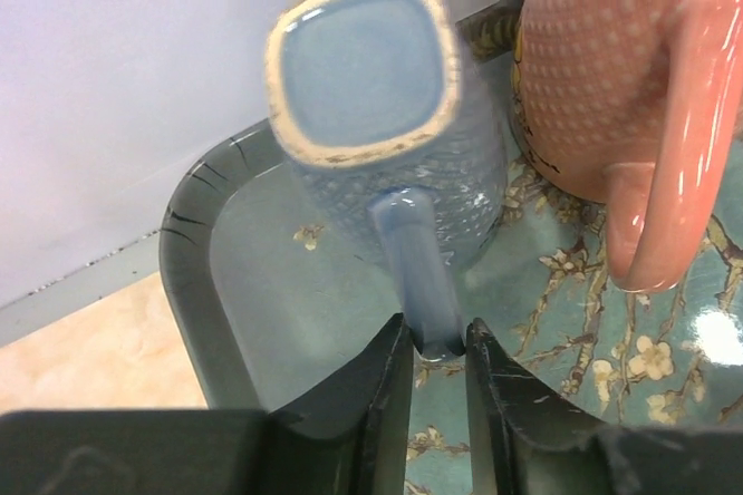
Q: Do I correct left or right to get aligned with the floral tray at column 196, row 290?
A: left
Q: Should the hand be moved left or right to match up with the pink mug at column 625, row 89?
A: right
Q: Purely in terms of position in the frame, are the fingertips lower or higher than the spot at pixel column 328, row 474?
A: higher
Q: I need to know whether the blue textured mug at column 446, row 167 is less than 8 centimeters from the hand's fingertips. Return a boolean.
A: true
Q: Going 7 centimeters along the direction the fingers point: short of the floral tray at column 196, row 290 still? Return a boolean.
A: false
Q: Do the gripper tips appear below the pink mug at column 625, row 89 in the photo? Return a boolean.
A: true
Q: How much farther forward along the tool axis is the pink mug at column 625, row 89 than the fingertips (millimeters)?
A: 25 millimeters
